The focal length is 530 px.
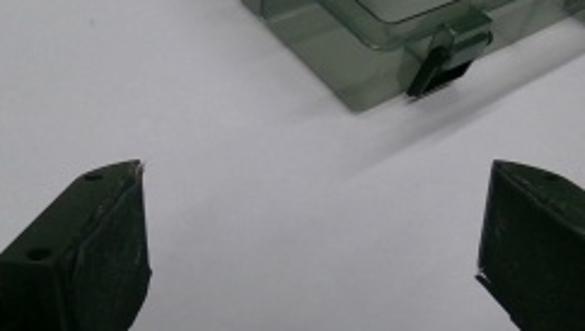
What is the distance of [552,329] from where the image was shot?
8.2 centimetres

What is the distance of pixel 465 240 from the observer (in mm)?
169

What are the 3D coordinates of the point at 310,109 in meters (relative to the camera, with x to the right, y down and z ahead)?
(0.007, -0.020, 0.197)

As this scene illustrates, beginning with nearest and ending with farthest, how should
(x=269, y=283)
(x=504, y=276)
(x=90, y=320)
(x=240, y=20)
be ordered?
1. (x=90, y=320)
2. (x=504, y=276)
3. (x=269, y=283)
4. (x=240, y=20)

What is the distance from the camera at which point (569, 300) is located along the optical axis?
3.10 inches

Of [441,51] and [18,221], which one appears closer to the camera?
[18,221]

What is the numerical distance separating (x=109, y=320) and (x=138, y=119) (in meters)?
0.11

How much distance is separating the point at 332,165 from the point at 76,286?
12.0cm

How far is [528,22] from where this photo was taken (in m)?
0.23

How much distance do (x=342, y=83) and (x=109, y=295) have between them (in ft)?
0.45

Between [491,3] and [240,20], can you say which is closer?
[491,3]

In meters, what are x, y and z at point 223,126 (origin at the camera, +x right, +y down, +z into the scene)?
(-0.024, -0.013, 0.185)

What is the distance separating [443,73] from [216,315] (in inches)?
4.99

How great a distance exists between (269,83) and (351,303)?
0.304ft

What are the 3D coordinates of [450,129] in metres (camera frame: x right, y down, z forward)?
(0.060, -0.013, 0.200)

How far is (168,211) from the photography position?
16.0cm

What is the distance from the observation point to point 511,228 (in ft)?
0.30

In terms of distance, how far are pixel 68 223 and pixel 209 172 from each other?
0.311 ft

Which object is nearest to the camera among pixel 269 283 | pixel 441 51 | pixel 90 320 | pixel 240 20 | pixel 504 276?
pixel 90 320

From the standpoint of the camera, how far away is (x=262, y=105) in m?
0.20

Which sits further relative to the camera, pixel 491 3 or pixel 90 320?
pixel 491 3

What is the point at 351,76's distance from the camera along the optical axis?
0.19 m

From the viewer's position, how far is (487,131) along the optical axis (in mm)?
202
